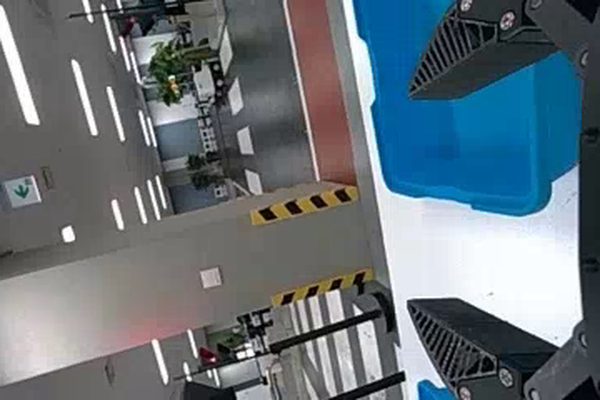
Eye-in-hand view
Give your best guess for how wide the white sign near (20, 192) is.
~25 cm.
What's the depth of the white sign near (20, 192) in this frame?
~298 cm.
